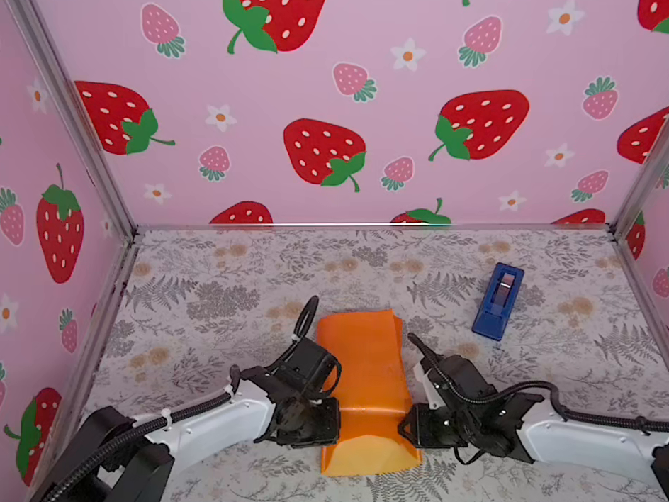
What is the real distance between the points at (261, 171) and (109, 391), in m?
0.56
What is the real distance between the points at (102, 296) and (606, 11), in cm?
115.9
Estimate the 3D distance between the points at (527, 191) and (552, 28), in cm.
38.1
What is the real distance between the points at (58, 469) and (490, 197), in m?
1.02
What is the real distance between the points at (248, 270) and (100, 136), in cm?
41.1
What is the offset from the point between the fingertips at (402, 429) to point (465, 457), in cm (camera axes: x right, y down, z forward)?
10.8, 4.8, -0.2
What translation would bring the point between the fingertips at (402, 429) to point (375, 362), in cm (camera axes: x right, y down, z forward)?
-4.6, -11.0, 2.8
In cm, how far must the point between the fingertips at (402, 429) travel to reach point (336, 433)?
15.4
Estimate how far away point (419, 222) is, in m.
1.28
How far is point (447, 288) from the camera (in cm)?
112.8
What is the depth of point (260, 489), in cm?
85.8
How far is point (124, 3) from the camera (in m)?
0.89
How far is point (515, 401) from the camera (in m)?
0.68
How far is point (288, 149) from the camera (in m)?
1.12
